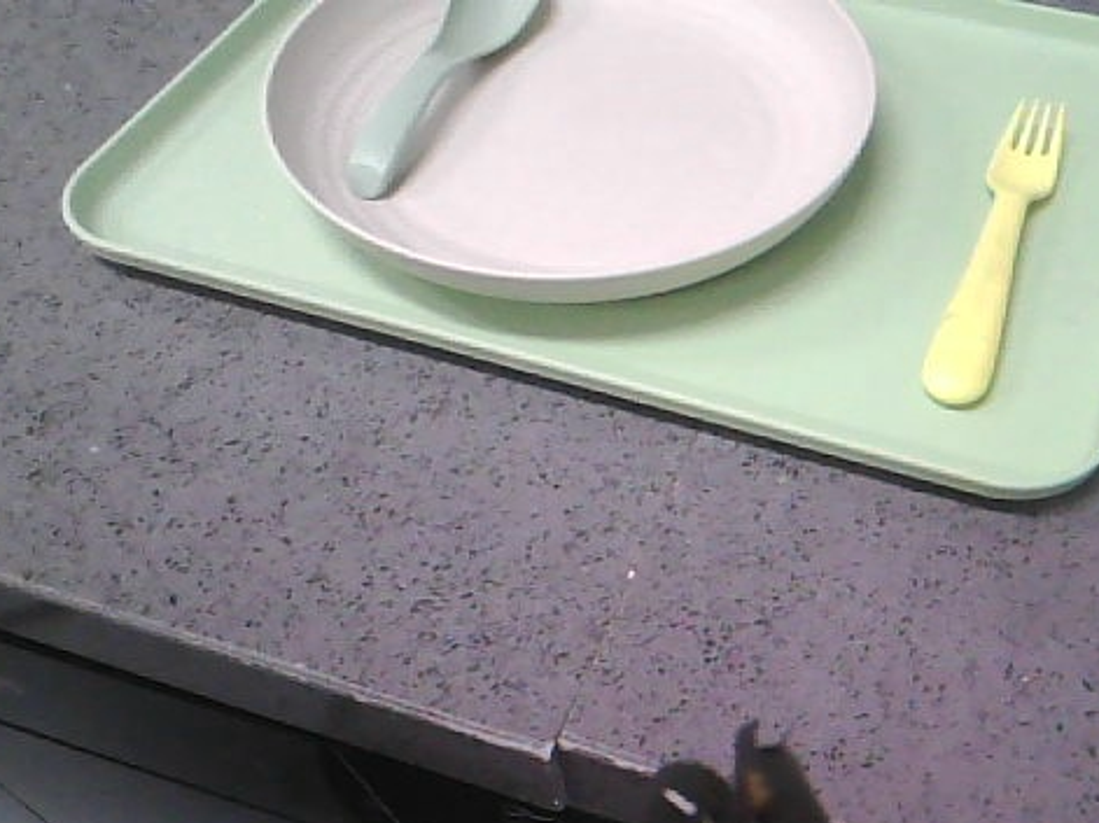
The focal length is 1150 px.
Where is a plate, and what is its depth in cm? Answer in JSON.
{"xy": [647, 141], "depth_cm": 44.9}
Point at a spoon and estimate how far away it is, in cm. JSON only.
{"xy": [465, 40], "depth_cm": 46.9}
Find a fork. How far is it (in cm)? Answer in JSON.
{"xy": [1030, 150], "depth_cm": 45.5}
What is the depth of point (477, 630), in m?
0.328
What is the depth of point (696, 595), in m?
0.337
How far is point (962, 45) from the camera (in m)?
0.497
